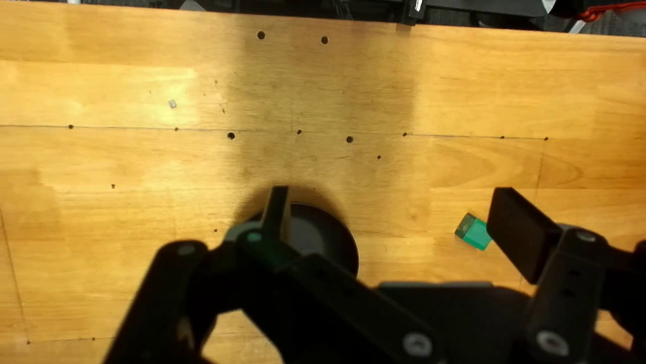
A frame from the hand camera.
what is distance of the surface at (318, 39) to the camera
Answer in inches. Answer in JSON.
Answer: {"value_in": 18.9}
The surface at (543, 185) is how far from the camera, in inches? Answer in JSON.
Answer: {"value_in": 21.6}
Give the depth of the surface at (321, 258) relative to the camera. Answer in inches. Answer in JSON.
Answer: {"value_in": 3.8}
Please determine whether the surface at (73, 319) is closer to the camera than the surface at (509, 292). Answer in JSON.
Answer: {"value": false}
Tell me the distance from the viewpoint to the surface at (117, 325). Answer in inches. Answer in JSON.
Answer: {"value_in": 20.8}
